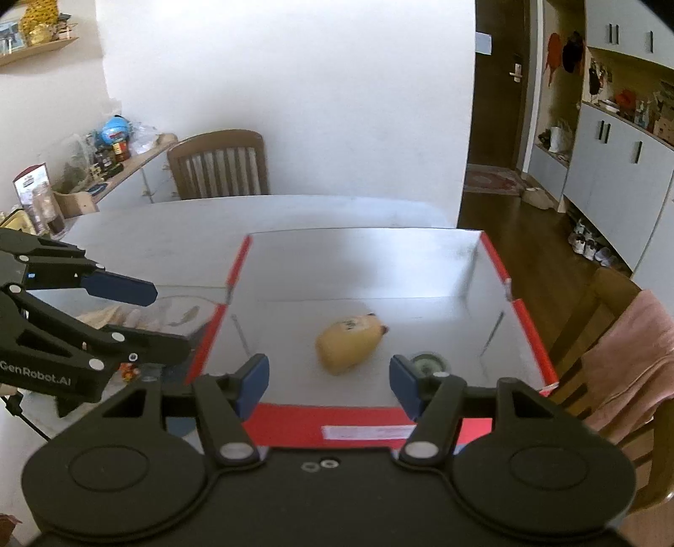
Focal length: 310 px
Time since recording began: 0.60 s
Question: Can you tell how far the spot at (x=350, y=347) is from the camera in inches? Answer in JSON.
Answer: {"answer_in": 12.0}

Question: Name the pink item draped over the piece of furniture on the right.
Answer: A piece of cloth

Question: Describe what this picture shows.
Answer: Black robotic gripper parts reach toward a table holding an open white box with red edges and a tan, rounded object inside, in a room with wooden chairs and white cabinets.

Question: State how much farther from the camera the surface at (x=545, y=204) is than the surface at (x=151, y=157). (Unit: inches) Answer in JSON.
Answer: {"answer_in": 38.9}

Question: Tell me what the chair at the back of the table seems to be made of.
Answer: The chair seems to be made of wood.

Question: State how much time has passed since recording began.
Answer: 0.60 s

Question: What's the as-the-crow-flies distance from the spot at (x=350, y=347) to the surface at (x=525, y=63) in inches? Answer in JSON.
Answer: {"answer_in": 118.9}

